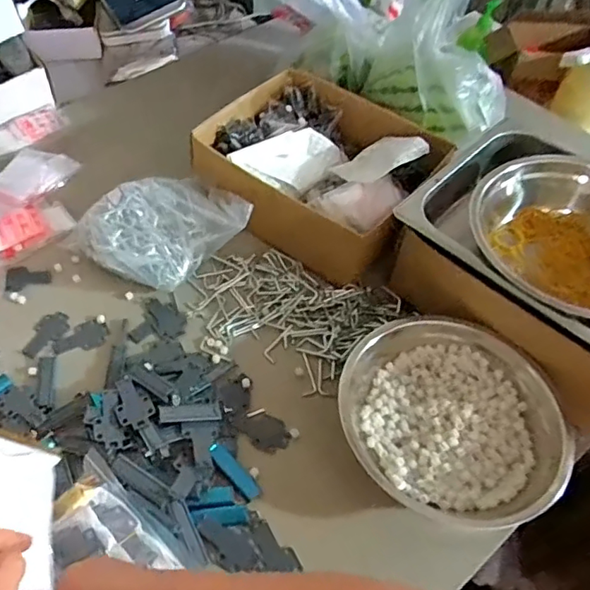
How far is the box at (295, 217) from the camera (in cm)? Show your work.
Opposite edges: (201, 123), (396, 239)
Actual span ~ 35.2 cm
Span in the image = sqrt((396 - 201)**2 + (239 - 123)**2) = 227 px
Focal length ~ 560 px
Depth = focal length * actual span / span in the image = 560 * 35.2 / 227 = 86.8 cm
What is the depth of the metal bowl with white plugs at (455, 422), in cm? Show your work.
Opposite edges: (340, 422), (567, 424)
Actual span ~ 26.8 cm
Span in the image = sqrt((567 - 340)**2 + (424 - 422)**2) = 227 px
Depth = focal length * actual span / span in the image = 560 * 26.8 / 227 = 66.1 cm
